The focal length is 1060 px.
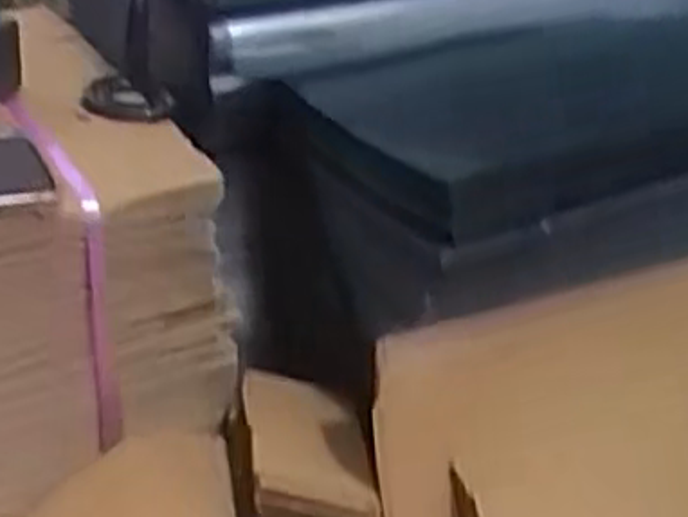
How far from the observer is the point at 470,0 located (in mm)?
887

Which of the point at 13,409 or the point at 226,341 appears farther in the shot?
the point at 226,341

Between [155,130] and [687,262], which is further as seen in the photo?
[687,262]

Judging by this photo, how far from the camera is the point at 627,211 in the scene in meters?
0.788

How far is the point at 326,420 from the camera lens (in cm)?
76.7

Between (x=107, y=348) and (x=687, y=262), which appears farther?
(x=687, y=262)

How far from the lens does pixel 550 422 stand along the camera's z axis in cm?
72.7

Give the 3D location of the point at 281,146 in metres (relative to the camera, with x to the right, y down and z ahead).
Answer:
(-0.044, -0.081, 0.775)

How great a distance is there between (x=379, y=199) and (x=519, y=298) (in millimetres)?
127

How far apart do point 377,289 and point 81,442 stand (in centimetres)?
22.0

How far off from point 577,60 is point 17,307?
22.09 inches

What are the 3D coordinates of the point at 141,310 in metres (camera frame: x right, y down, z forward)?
(-0.134, 0.035, 0.713)

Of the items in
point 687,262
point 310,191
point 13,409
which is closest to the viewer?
point 13,409

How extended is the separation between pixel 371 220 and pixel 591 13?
448 mm

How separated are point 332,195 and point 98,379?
199mm

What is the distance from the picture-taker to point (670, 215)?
2.688ft

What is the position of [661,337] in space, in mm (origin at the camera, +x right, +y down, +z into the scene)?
(245, 61, 802)

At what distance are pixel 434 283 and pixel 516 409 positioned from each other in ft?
0.350

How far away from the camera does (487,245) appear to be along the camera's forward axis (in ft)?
2.288

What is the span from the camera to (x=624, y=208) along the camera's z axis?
0.780 metres

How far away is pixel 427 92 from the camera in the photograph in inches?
35.92

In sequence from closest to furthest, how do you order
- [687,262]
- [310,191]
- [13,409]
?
1. [13,409]
2. [310,191]
3. [687,262]

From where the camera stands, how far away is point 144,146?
2.419 feet
